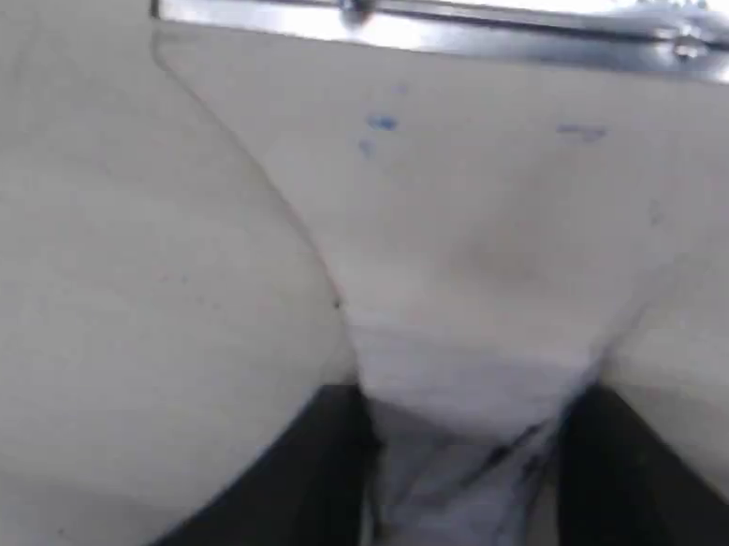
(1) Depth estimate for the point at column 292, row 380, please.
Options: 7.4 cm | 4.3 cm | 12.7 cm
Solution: 12.7 cm
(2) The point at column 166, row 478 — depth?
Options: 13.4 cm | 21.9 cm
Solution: 13.4 cm
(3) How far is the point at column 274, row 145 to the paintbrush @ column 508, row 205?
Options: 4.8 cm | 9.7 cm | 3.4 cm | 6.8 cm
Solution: 3.4 cm
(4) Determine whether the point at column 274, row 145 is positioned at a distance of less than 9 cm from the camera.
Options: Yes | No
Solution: No
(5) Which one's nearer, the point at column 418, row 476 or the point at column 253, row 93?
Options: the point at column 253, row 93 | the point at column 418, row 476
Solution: the point at column 418, row 476
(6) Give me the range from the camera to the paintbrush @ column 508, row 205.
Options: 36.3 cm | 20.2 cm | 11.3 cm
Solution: 11.3 cm
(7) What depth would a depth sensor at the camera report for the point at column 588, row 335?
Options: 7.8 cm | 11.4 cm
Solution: 11.4 cm
